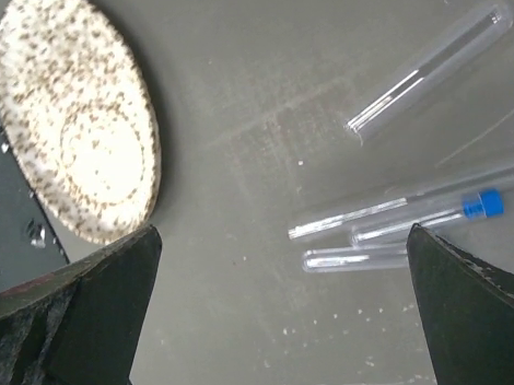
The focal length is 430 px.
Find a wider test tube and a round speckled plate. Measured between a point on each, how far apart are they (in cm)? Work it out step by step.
Wider test tube: pixel (482, 26), depth ≈ 22.1 cm
Round speckled plate: pixel (77, 111), depth ≈ 28.3 cm
Difference across the image ≈ 24.5 cm
Depth difference = 28.3 − 22.1 = 6.2 cm
Distance = √(difference across the image² + depth difference²) = √(24.5² + 6.2²) = 25.3 cm
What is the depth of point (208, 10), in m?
0.256
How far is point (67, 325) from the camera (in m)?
0.086
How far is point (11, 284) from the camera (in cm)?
32.7
